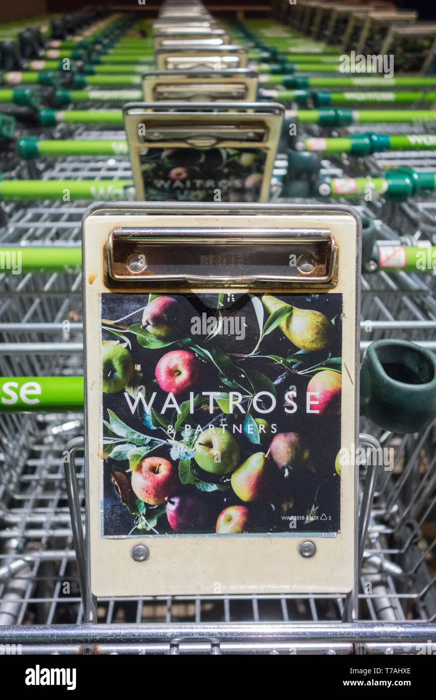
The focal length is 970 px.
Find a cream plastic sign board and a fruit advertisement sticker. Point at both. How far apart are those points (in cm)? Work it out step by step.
Cream plastic sign board: at (220, 398), depth ≈ 55.8 cm
Fruit advertisement sticker: at (220, 414), depth ≈ 55.9 cm
Offset in the image plane ≈ 0.9 cm
Depth offset = 55.9 - 55.8 = 0.1 cm
Straight-line distance = √(offset in the image plane² + depth offset²) = √(0.9² + 0.1²) = 0.9 cm
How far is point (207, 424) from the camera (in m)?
0.56
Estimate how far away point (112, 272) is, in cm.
54.0
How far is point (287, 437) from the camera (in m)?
0.56
